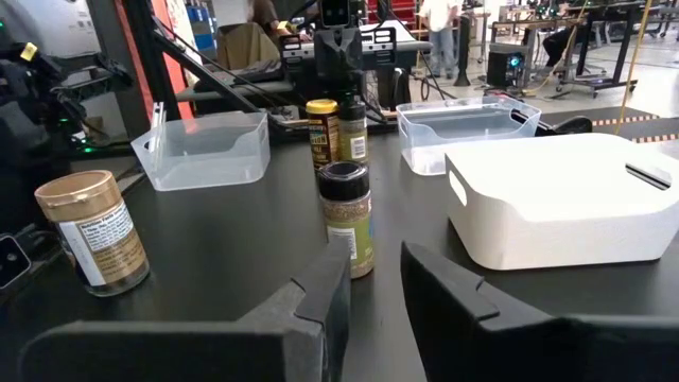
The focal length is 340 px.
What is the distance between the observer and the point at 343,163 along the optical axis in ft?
1.016

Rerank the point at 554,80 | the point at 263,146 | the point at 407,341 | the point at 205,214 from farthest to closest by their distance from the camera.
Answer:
1. the point at 554,80
2. the point at 263,146
3. the point at 205,214
4. the point at 407,341

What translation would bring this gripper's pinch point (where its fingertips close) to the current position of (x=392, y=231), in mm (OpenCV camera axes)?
(43, 27, 294)

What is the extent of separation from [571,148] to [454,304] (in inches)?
16.21

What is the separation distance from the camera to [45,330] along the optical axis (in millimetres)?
306

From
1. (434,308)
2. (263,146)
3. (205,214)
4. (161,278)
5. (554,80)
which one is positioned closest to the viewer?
(434,308)

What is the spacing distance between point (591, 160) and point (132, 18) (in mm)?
756

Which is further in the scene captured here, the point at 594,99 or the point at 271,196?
the point at 594,99

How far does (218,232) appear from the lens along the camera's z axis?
17.02 inches

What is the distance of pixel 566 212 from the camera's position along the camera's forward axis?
0.290 metres

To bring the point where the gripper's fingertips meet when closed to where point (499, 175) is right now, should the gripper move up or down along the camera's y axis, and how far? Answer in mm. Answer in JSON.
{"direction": "up", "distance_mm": 39}

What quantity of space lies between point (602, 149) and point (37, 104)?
38.96 inches

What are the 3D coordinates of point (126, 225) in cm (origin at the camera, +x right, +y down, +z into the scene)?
(-21.2, 3.1, 33.1)

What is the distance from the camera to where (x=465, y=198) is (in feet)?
1.107

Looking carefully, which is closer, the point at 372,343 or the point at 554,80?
the point at 372,343

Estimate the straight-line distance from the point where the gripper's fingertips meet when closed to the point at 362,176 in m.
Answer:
0.185

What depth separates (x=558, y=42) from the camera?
418.4cm

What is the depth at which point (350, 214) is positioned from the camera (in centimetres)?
29.9

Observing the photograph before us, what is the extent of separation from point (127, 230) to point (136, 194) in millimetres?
268

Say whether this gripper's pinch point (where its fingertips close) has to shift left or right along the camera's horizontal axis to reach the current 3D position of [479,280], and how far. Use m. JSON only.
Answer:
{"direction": "right", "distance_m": 0.019}

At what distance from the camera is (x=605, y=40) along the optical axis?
14.216 ft

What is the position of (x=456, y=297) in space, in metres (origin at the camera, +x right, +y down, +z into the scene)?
(0.022, 0.020, 0.067)

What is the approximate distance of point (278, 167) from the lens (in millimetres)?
620

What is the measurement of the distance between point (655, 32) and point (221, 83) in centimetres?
605.3

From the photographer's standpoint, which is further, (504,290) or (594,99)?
(594,99)

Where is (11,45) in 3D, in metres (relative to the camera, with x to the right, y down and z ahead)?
(-0.658, -0.290, 0.673)

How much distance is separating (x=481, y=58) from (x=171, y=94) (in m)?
4.572
